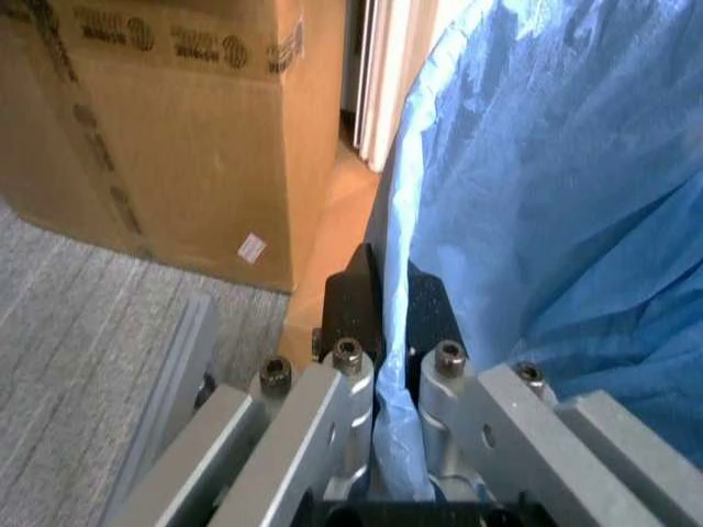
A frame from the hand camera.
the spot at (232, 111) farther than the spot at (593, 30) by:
27 centimeters.
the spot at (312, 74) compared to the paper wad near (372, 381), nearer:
Paper wad not visible.
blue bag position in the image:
(548, 199)
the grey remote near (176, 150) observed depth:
No grey remote visible.
